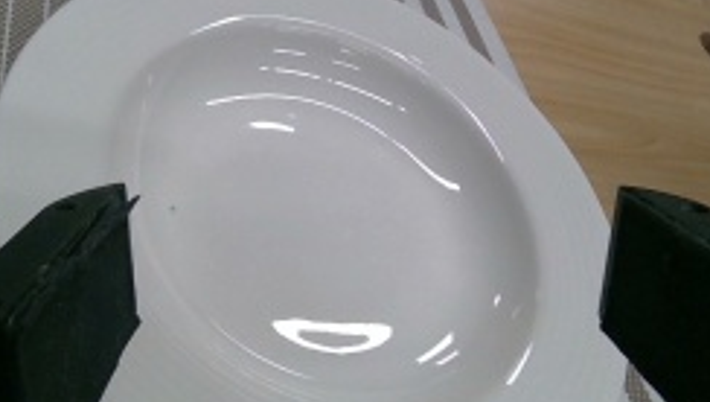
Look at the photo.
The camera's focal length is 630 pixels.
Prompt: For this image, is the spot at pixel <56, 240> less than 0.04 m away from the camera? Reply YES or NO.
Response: NO

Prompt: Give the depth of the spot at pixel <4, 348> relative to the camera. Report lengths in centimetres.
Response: The depth is 5.9 cm.

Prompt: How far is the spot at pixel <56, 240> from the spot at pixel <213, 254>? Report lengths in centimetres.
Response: My estimate is 13.3 cm.

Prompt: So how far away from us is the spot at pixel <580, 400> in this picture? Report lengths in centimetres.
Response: Its depth is about 19.1 cm.

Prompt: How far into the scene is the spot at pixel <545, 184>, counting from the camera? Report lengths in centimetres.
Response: It's roughly 24.7 cm from the lens.

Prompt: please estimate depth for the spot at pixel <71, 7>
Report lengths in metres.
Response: Maybe 0.191 m.

